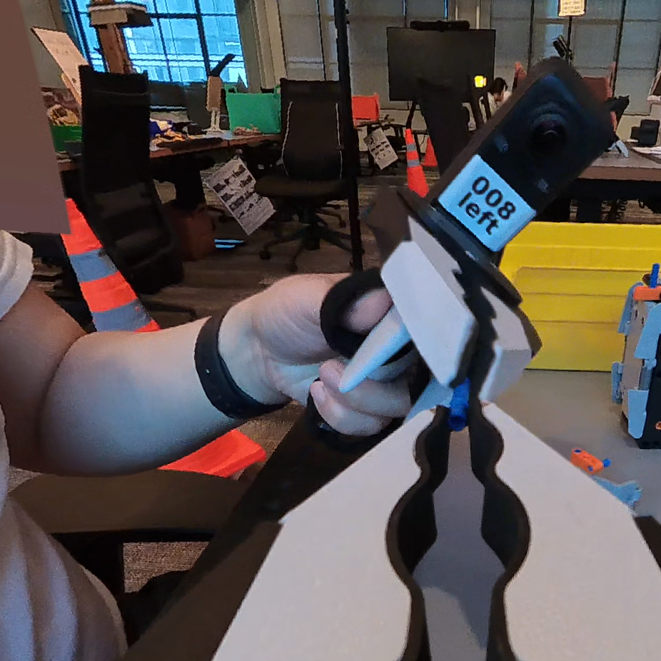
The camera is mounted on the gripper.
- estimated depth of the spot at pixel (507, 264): 692 millimeters
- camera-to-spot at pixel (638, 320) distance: 381 millimeters
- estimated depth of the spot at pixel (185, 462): 1389 millimeters
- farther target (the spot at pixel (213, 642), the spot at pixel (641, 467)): the spot at pixel (641, 467)
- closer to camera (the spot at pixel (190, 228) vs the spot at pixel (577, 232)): the spot at pixel (577, 232)
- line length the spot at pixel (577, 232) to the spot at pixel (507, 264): 88 millimeters
